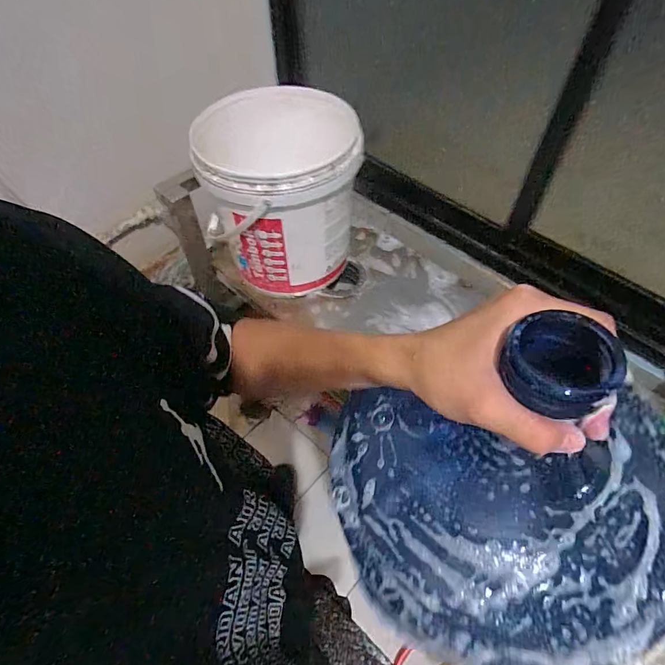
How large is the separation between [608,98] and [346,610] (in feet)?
4.46

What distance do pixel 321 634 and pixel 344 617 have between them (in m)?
0.08

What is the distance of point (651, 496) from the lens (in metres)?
0.27

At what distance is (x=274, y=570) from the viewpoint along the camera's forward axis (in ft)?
1.49

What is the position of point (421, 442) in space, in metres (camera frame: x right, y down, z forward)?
(0.063, 0.077, 0.293)

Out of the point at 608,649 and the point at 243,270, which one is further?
the point at 243,270

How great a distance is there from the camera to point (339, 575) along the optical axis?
126.5 cm

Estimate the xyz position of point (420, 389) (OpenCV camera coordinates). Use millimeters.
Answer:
(53, 34, 253)

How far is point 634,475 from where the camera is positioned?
0.889 ft

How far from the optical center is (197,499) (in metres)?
0.37

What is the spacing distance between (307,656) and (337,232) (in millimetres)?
1138

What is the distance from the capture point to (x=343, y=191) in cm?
75.8

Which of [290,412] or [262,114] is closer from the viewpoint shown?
[262,114]

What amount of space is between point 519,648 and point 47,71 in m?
1.15

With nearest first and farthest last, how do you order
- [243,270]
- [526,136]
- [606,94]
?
[606,94], [526,136], [243,270]

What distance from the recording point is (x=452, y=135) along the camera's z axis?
85.0cm

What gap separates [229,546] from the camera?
1.179 ft

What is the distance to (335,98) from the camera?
810 millimetres

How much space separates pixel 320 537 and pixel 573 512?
1.21 m

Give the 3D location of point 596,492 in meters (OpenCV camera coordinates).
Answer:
(0.163, 0.099, 0.257)

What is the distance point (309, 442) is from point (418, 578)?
4.086 feet

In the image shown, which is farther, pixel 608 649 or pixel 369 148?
pixel 369 148

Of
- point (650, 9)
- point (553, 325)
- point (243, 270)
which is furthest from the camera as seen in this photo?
point (243, 270)
